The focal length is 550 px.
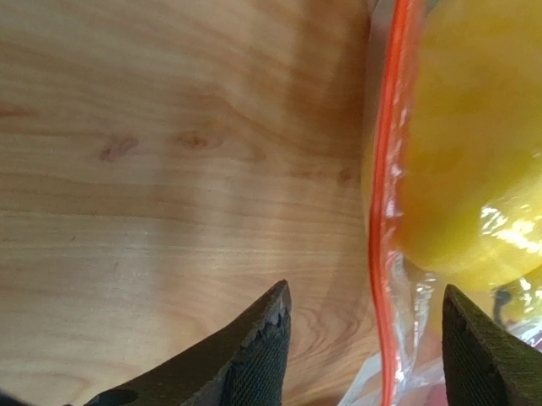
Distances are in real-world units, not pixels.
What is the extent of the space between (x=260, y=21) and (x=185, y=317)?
8.8cm

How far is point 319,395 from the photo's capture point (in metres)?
0.266

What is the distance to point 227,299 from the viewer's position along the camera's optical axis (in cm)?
18.2

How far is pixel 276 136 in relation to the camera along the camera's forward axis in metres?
0.169

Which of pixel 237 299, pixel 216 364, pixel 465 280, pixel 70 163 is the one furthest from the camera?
pixel 237 299

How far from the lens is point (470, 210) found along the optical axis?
13.8 cm

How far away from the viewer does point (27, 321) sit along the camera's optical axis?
5.16 inches

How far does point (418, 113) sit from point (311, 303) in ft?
0.338

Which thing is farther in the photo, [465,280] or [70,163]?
[465,280]

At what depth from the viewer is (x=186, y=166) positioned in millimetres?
147

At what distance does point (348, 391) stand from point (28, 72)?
0.776ft

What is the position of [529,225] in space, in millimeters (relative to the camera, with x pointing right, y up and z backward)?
(70, -6, -140)

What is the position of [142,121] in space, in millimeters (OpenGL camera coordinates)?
(-29, 18, -132)

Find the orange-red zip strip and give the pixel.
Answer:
(387, 146)

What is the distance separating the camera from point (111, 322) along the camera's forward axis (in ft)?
0.491

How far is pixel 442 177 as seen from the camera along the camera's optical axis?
0.144 metres

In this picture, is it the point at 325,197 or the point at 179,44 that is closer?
the point at 179,44

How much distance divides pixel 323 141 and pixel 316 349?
0.343ft
